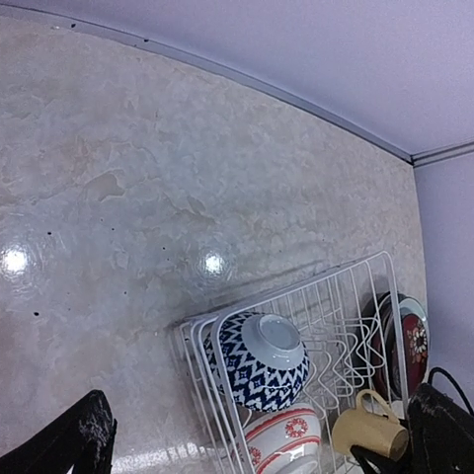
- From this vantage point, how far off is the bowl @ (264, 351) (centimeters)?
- 31 centimeters
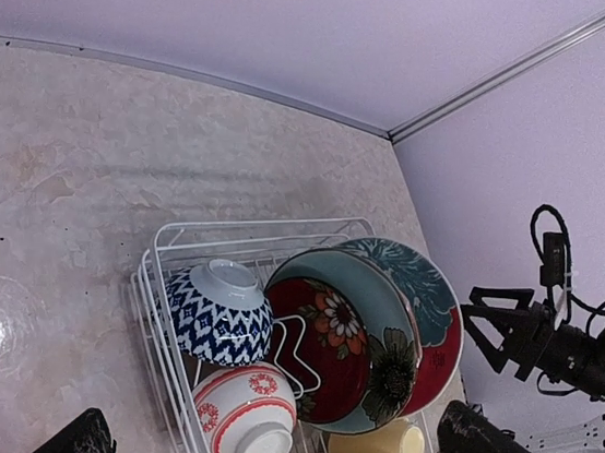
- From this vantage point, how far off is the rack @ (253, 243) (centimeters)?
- 51 centimeters
